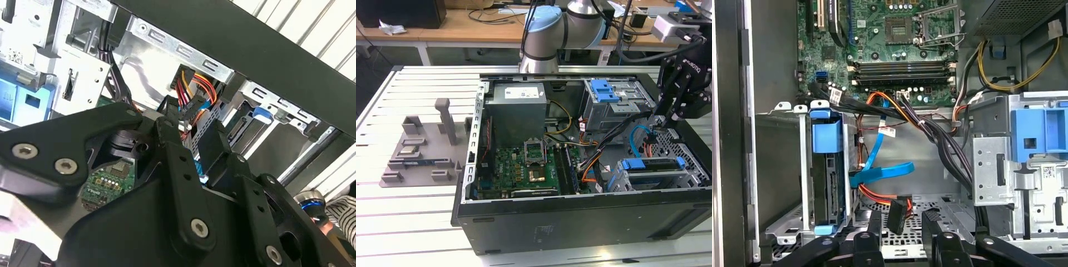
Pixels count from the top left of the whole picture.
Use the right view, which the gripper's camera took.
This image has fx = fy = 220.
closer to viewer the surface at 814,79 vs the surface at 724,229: the surface at 724,229
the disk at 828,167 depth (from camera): 204 millimetres
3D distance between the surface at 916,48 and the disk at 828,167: 234 millimetres
